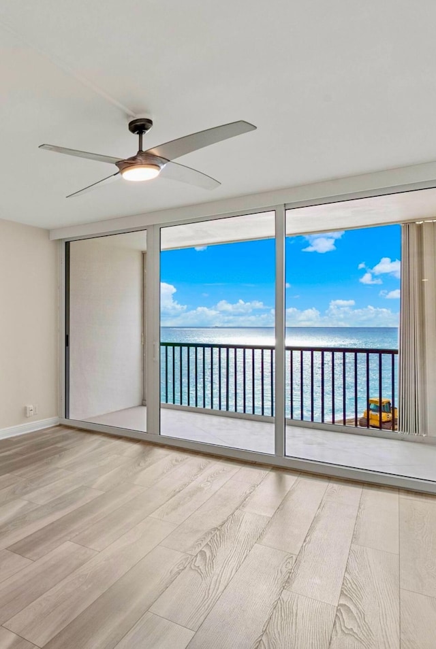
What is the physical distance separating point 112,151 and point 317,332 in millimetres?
2201

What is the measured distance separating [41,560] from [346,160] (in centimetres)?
325

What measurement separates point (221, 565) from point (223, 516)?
0.53 metres

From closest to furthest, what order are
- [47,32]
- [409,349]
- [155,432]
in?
1. [47,32]
2. [409,349]
3. [155,432]

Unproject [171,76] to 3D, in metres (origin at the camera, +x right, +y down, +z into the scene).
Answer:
(-0.22, -1.16, 1.77)

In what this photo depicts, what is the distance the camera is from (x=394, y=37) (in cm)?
156

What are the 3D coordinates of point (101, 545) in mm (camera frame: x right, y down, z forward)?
(-688, 1302, 2238)

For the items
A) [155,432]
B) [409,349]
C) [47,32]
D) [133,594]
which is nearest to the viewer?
[47,32]

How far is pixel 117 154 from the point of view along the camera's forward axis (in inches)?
104

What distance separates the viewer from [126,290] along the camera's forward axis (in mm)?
4434

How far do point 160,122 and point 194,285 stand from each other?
1.91m

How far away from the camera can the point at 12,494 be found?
2887 millimetres

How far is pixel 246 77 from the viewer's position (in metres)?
1.80

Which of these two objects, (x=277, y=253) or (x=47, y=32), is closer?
(x=47, y=32)

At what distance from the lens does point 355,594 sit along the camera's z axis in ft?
5.98

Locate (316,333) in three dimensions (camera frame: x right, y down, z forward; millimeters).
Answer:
(884, 76, 3412)

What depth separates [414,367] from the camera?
10.0 ft

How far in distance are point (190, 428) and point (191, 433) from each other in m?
0.06

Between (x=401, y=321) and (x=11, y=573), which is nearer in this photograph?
(x=11, y=573)

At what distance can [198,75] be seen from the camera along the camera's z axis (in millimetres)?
1766

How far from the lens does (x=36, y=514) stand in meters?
2.59

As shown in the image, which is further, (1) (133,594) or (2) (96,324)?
(2) (96,324)

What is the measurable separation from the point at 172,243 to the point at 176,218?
280mm
